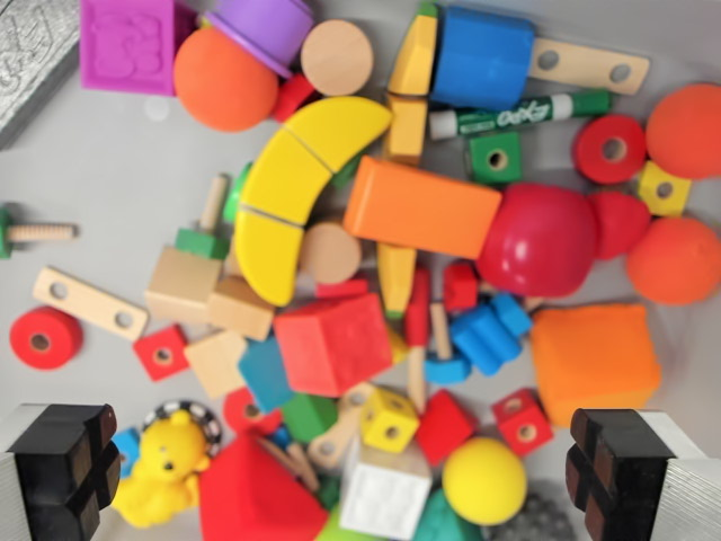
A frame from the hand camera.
What's the depth to the point at column 183, row 250?
Approx. 38.6 cm.

20 cm — is the point at column 557, row 63 closer than that to the camera? Yes or no?
No.

Is the point at column 229, row 234 at less than 30 cm from the camera? Yes or no?
No.

What depth does the camera see the point at column 592, row 262 at?
Approx. 36.1 cm.

Can you measure the point at column 592, row 262 to the point at column 228, row 315?
Approx. 23.9 cm.

I need the actual distance from the point at column 537, row 161 to the point at column 337, row 185, not the on-screen one.
Approx. 14.4 cm.

